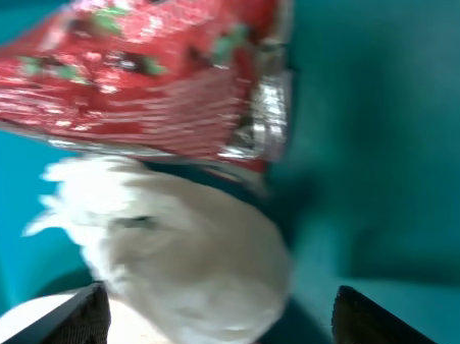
Input: If you scatter-plot the objects' pixel coordinates on matplotlib's default y-up axes without inverting them, which of the crumpled white tissue located at 182,254 or the red shiny wrapper located at 121,70 is plotted lower?
Output: The red shiny wrapper
Input: For a loop over y counting up from 0 in top-left-origin pixel coordinates, which is reached first, the red shiny wrapper located at 121,70 or the crumpled white tissue located at 182,254?
Output: The red shiny wrapper
